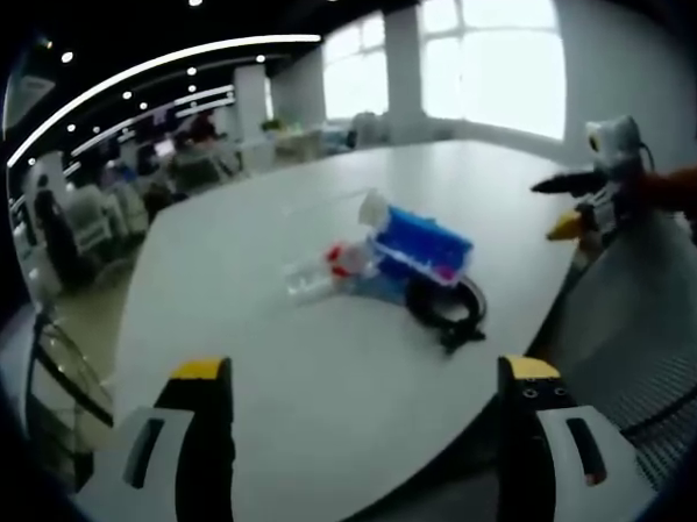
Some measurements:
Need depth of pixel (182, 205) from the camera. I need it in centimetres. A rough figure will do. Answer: Approximately 87 centimetres.
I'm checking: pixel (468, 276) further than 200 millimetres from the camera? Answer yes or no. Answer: yes
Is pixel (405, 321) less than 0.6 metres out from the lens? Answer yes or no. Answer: yes
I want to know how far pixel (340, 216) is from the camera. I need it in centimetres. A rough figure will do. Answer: 57 centimetres from the camera.
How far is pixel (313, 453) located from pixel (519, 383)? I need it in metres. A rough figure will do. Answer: Around 0.19 metres.
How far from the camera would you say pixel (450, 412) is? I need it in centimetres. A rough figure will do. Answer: About 19 centimetres.
